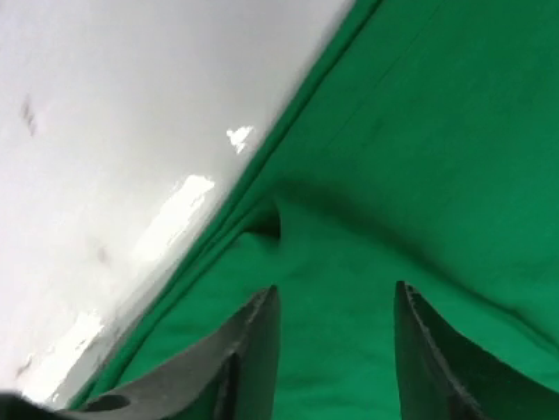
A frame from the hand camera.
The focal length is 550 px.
<question>What's the distance to the point at 302,95 from the camera position?</question>
<answer>15.3 cm.</answer>
<question>Range to the point at 7,320?</question>
<answer>17.8 cm.</answer>
<question>Distance from the point at 287,71 to the point at 127,260?</question>
<answer>7.6 cm.</answer>
